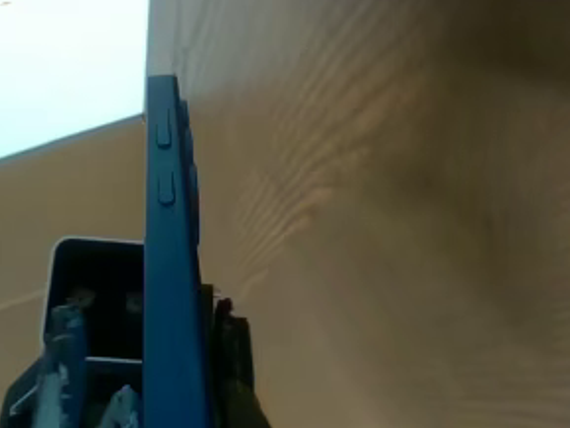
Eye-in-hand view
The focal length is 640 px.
Input: Tell me the distance from the viewpoint to point 83,24.
Output: 72.7 cm.
Input: Depth of point 115,28 from the viewer?
Output: 76.4 cm.
Input: What's the distance to point 460,367 from the camera position?
Output: 39.7 cm.
Input: Estimate the depth separation of point 269,243 relative to point 490,285.
Output: 29.4 cm.
Input: Who is nearer to the camera, point 399,275 or point 32,12?
Output: Point 399,275.
